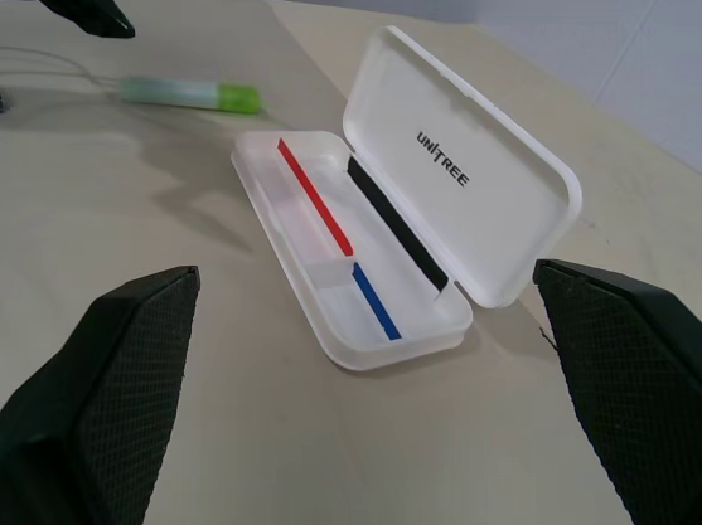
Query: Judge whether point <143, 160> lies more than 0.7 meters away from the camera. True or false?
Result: false
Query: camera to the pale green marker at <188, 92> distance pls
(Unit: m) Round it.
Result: approx. 0.40 meters
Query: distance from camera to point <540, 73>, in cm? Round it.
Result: approx. 77 centimeters
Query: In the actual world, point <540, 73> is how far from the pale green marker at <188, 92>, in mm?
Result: approx. 589 millimeters
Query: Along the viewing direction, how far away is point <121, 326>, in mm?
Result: approx. 68 millimeters
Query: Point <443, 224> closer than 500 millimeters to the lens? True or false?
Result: true
